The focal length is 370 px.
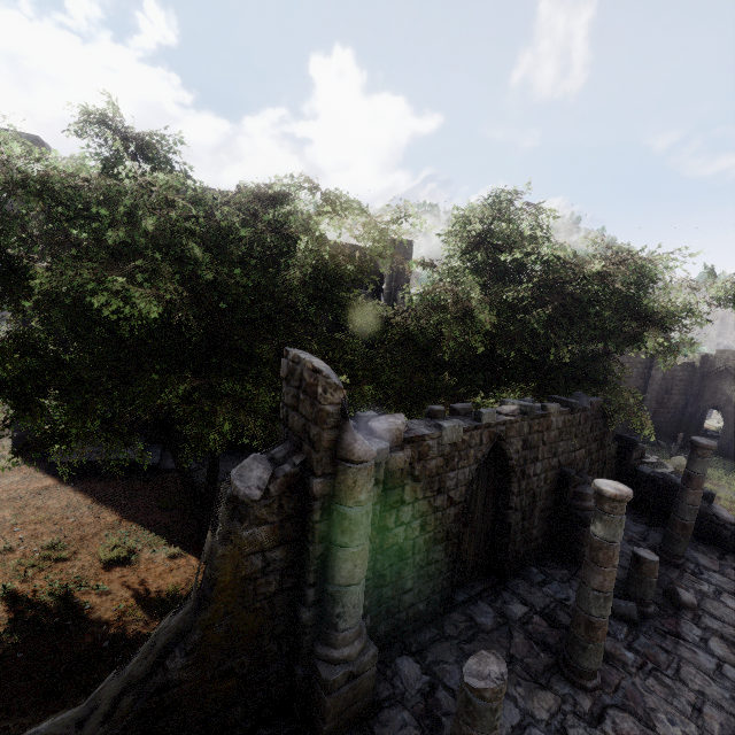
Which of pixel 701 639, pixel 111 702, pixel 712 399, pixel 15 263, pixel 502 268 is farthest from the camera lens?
pixel 712 399

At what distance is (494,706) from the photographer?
15.4ft

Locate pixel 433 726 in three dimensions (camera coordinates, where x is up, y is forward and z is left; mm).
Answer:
(-6027, 6172, -1109)

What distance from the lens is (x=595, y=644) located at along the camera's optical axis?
6918 millimetres

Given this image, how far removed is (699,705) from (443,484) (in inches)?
245

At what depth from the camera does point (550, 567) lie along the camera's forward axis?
1066 centimetres

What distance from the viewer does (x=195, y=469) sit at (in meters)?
16.7

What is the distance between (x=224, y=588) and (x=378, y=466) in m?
2.68

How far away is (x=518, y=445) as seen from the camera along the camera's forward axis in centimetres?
921

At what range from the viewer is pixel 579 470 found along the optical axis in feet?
38.9

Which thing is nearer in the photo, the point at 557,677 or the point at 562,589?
the point at 557,677

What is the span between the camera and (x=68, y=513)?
12.2m

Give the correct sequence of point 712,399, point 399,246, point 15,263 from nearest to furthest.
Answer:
1. point 15,263
2. point 399,246
3. point 712,399

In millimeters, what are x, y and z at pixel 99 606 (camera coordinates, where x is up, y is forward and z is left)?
(-5767, 8852, 6459)

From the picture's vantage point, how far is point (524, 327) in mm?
12430

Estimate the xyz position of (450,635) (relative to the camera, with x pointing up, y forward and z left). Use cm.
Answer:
(-581, 796, -180)

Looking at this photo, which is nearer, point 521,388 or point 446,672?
point 446,672

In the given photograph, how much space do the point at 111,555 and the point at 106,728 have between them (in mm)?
7084

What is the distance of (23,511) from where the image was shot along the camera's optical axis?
11.9m

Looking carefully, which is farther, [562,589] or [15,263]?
[562,589]

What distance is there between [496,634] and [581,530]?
4492 mm

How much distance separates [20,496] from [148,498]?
3974mm

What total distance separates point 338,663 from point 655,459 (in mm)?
28506
